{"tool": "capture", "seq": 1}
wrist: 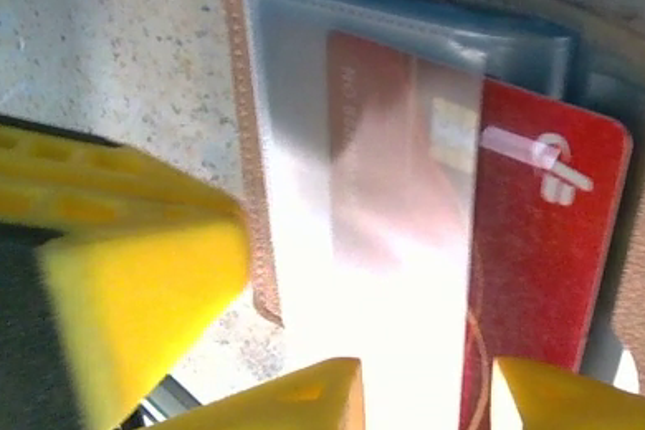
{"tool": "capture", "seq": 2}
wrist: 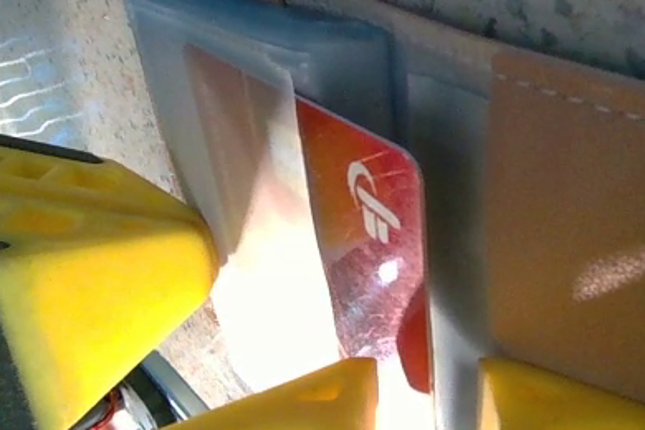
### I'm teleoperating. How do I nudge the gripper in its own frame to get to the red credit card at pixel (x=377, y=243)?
7 millimeters to the left, 24 millimeters up and 2 millimeters forward

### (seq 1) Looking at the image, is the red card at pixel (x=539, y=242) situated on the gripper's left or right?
Right

